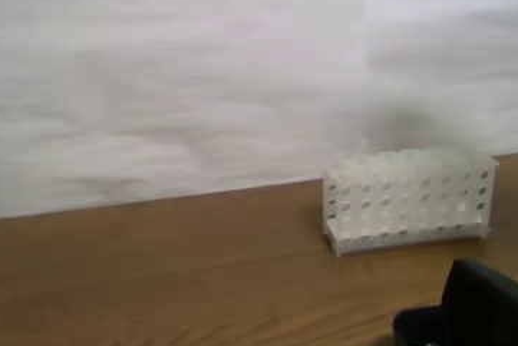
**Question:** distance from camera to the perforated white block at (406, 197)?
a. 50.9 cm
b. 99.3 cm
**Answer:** a

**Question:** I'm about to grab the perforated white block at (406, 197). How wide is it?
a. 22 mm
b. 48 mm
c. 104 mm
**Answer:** c

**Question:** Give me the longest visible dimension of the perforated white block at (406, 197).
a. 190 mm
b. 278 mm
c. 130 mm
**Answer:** a

